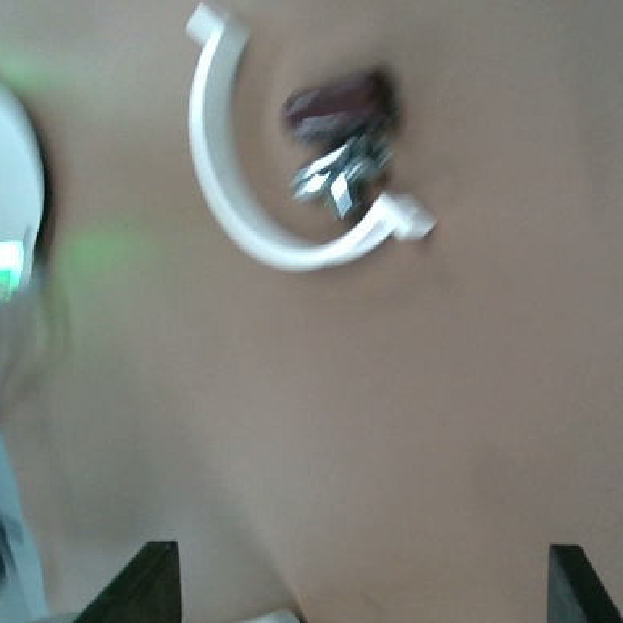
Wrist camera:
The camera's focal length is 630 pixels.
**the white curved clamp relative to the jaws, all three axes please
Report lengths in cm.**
My fingers reach the white curved clamp once I move 0.6cm right, 11.4cm up and 17.4cm forward.

